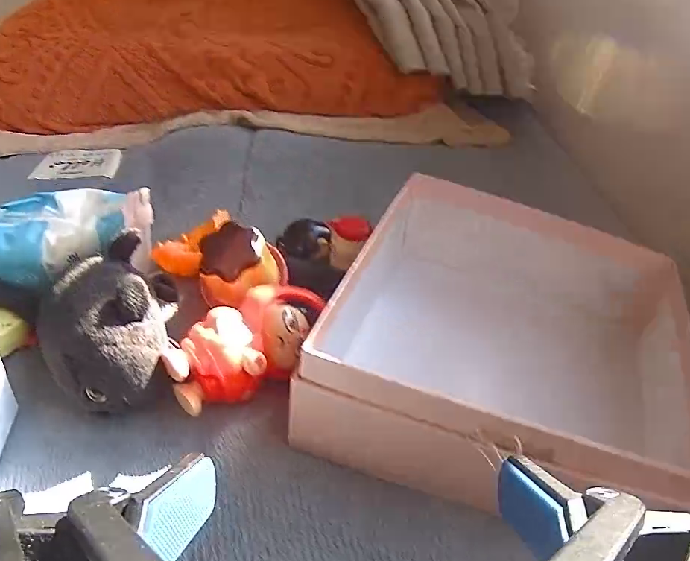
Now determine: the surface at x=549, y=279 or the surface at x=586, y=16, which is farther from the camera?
the surface at x=586, y=16

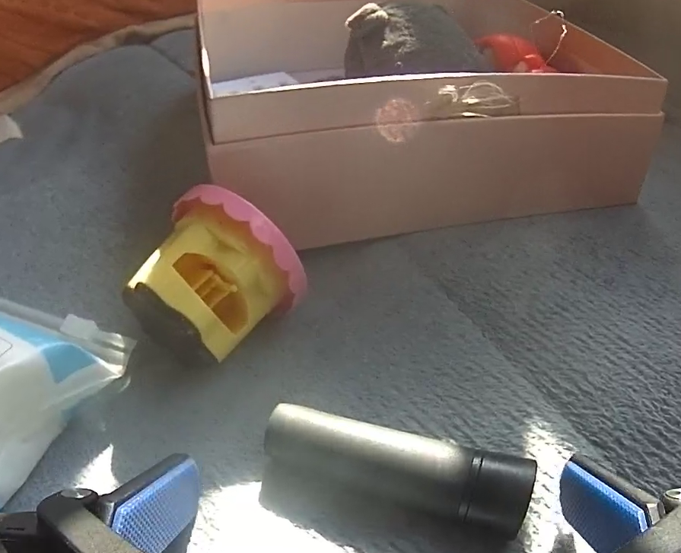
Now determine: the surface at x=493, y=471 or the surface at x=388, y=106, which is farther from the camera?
the surface at x=388, y=106

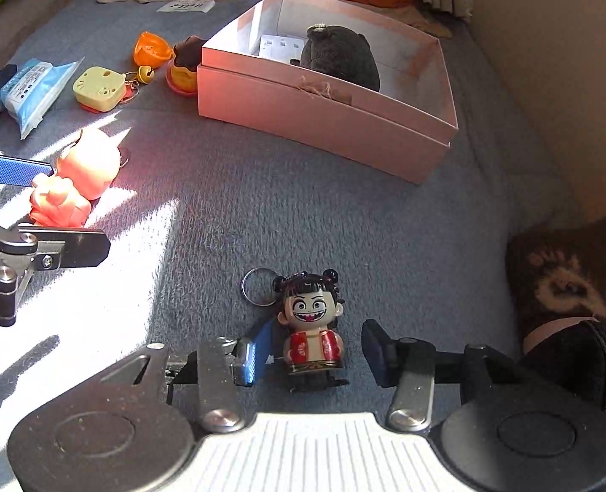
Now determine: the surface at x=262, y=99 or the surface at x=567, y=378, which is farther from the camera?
the surface at x=262, y=99

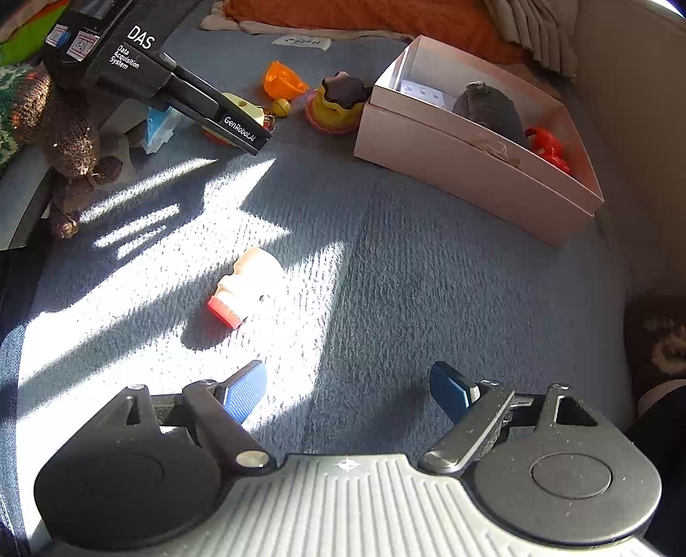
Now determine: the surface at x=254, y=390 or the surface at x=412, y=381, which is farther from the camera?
the surface at x=412, y=381

